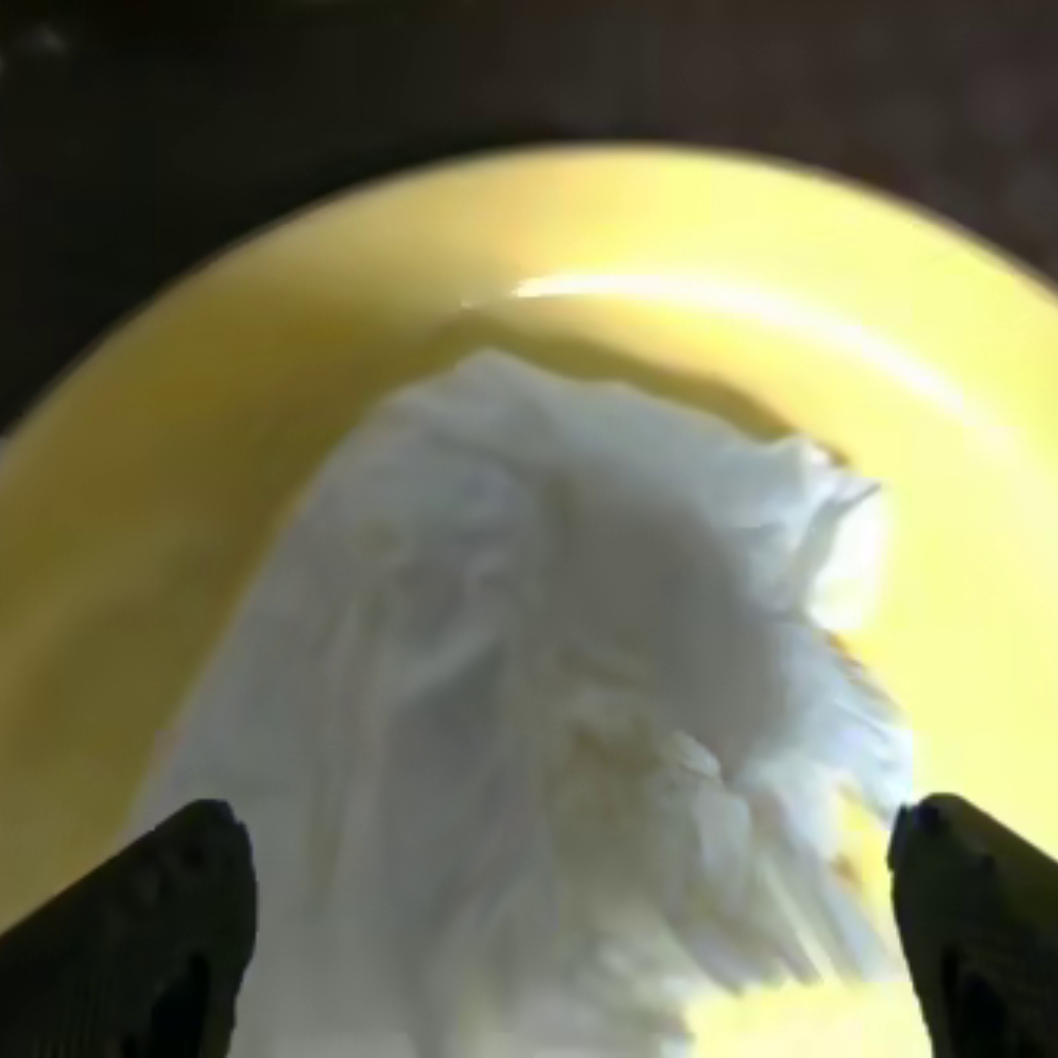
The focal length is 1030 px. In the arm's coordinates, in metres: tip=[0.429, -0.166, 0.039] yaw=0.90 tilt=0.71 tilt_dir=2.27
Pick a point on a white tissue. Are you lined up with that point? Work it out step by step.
White tissue: pixel (535, 724)
Going straight down, the gripper lands at: (511, 823)
Offset right in the image ≈ 0.003 m
Offset up in the image ≈ 0.012 m
Image right, in the arm's axes = (cos(yaw), sin(yaw)) = (cos(0.90), sin(0.90)) = (0.622, 0.783)
Image up, in the arm's axes = (-sin(yaw), cos(yaw)) = (-0.783, 0.622)
Move = offset right * image right + offset up * image up = 0.003 * (0.622, 0.783) + 0.012 * (-0.783, 0.622) = (-0.008, 0.010) m
Target = tip + move = (0.429, -0.166) + (-0.008, 0.010) = (0.421, -0.156) m
Length of the move = sqrt((-0.008)^2 + 0.010^2) = 0.013 m
Lined up (within 0.02 m)? 0.013 < 0.02, so yes
